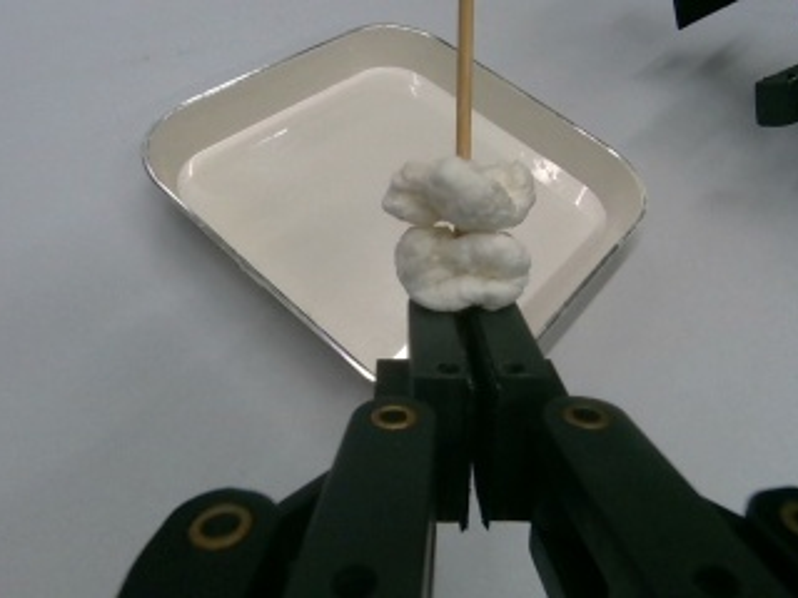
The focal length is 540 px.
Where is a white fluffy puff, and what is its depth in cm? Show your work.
Location: (462, 270)
Edge pixels: (397, 269), (527, 269)
Size in the image = 527 − 397 = 130 px
Physical size ≈ 2.4 cm
Depth = focal length × physical size ÷ size in the image = 540 × 2.4 ÷ 130 = 10.0 cm
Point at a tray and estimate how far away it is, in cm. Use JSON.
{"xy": [275, 155], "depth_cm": 21.4}
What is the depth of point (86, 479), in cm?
13.9
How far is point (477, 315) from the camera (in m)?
0.096
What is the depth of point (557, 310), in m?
0.175
